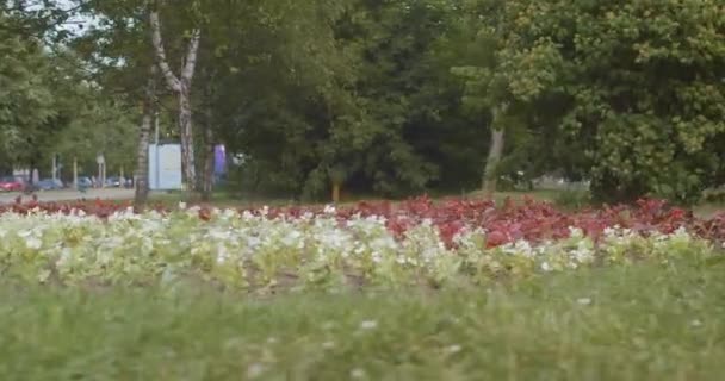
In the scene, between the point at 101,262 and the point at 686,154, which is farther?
the point at 686,154

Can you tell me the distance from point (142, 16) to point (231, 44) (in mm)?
4742

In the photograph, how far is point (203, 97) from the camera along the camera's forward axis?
112 feet

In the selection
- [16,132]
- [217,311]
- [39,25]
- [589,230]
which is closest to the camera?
[217,311]

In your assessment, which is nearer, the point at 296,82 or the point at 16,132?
the point at 296,82

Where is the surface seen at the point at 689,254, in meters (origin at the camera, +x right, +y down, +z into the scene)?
(2.72, 0.53, 8.94)

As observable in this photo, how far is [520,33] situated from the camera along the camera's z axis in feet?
63.6

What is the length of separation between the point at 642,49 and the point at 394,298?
1258cm

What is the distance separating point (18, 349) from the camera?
4.36 meters

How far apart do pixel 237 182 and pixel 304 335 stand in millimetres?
37047

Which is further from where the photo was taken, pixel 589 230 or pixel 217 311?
pixel 589 230

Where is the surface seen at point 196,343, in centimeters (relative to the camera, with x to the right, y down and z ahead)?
(-69, 63, 444)

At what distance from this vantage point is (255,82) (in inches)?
1234

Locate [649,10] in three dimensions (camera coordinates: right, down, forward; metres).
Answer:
(4.66, -2.93, 17.44)

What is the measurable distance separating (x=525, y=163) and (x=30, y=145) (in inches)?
1081

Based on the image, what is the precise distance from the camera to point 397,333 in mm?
4582

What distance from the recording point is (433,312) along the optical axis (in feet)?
16.4

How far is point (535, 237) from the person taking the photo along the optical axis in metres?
10.0

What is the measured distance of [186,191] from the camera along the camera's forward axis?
83.5 ft

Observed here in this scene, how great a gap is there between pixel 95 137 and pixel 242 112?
124 ft

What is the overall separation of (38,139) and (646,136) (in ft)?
110

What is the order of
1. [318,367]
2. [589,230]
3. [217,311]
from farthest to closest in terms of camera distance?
[589,230], [217,311], [318,367]

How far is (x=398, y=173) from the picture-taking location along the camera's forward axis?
34.3m
